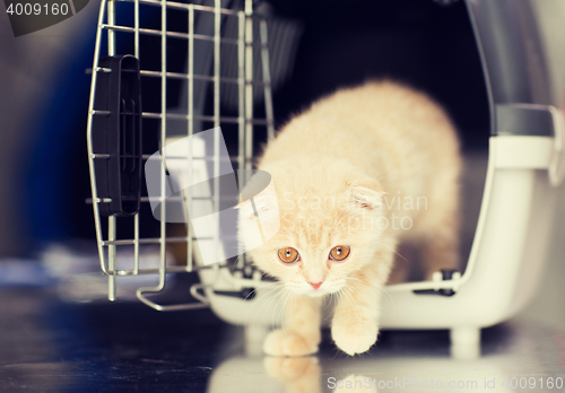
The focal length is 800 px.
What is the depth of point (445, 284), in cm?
56.9
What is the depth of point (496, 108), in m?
0.569
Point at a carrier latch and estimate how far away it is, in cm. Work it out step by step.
Pixel: (118, 136)
Endpoints: (118, 57), (119, 215)
Size in the image = √((119 − 118)² + (215 − 57)²) = 158 px
Real size ≈ 10.5 cm
Depth = focal length × real size ÷ size in the image = 800 × 10.5 ÷ 158 = 53.2 cm
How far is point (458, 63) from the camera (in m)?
0.779
